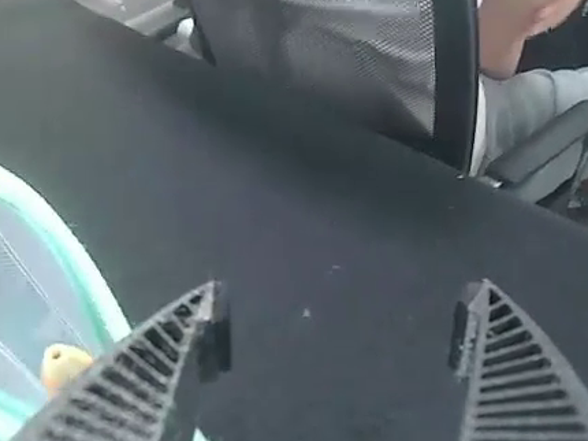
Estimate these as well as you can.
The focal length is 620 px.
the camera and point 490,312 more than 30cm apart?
Nope
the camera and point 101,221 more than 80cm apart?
Nope
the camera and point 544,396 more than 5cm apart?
Yep
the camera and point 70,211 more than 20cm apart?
Yep
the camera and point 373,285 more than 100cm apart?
Nope
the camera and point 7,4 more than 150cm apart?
Nope
